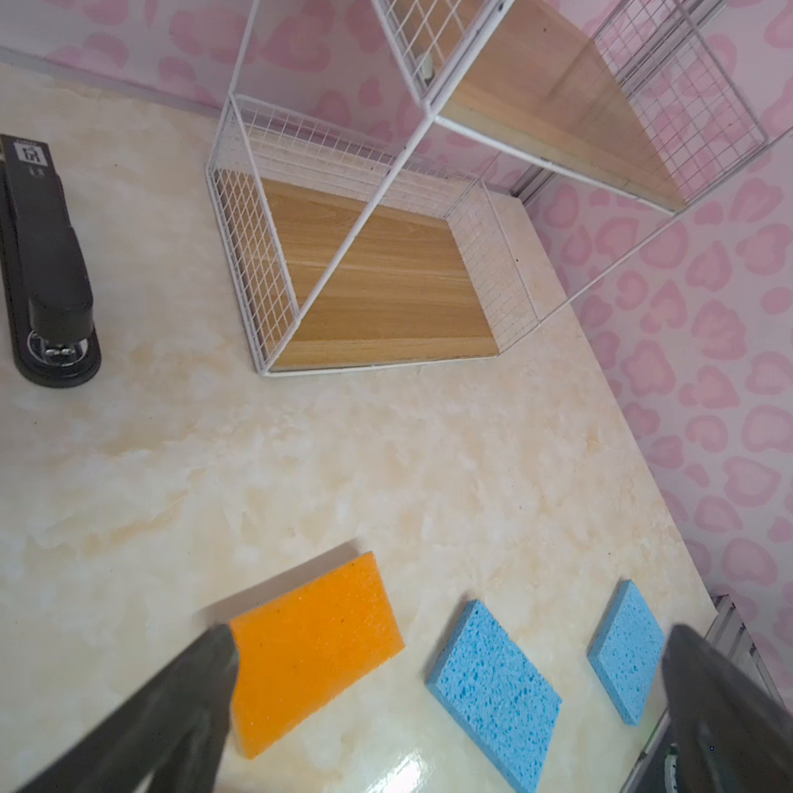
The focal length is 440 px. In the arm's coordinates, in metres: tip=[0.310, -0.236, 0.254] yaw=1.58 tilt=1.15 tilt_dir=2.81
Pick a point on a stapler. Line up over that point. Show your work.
Stapler: pixel (41, 260)
Going straight down, the gripper lands at: (187, 687)
Gap right in the image ≈ -0.137 m
Gap up in the image ≈ 0.186 m
Image right, in the arm's axes = (cos(yaw), sin(yaw)) = (cos(1.58), sin(1.58)) = (-0.009, 1.000)
Image up, in the arm's axes = (-sin(yaw), cos(yaw)) = (-1.000, -0.009)
Move = gap right × image right + gap up × image up = -0.137 × (-0.009, 1.000) + 0.186 × (-1.000, -0.009) = (-0.185, -0.139) m
Goal = tip + move = (0.310, -0.236) + (-0.185, -0.139) = (0.125, -0.375) m
Length of the move = √((-0.185)² + (-0.139)²) = 0.231 m
Lined up before the move (within 0.02 m)? 0.231 ≥ 0.02, so no
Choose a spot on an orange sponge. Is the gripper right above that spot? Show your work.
Orange sponge: pixel (314, 640)
Going straight down, the gripper lands at: (187, 687)
Gap right in the image ≈ 0.065 m
Gap up in the image ≈ 0.024 m
Image right, in the arm's axes = (cos(yaw), sin(yaw)) = (cos(1.58), sin(1.58)) = (-0.009, 1.000)
Image up, in the arm's axes = (-sin(yaw), cos(yaw)) = (-1.000, -0.009)
Move = gap right × image right + gap up × image up = 0.065 × (-0.009, 1.000) + 0.024 × (-1.000, -0.009) = (-0.025, 0.065) m
Goal = tip + move = (0.310, -0.236) + (-0.025, 0.065) = (0.285, -0.171) m
Length of the move = √((-0.025)² + 0.065²) = 0.070 m
Lined up (within 0.02 m)? 0.070 ≥ 0.02, so no
